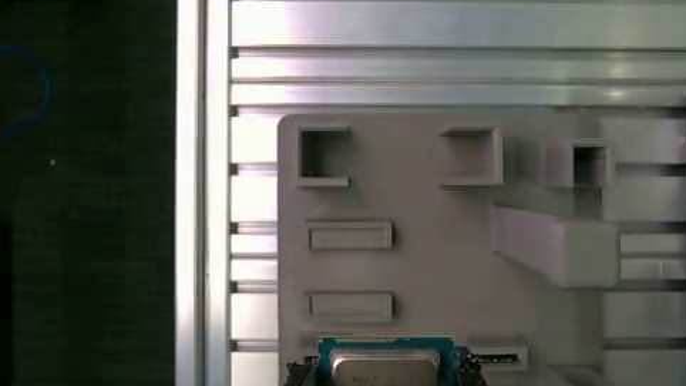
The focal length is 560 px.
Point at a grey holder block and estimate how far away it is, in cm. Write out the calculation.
Location: (572, 251)
Edges: (549, 279), (558, 219)
Size in pixels = √((558 - 549)² + (279 - 219)²) = 61 px
Physical size ≈ 2.7 cm
Distance from the camera = focal length · physical size / size in pixels = 560 · 2.7 / 61 = 24.8 cm
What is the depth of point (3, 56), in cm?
122.9
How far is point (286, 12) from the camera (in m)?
0.387
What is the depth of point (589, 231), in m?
0.239
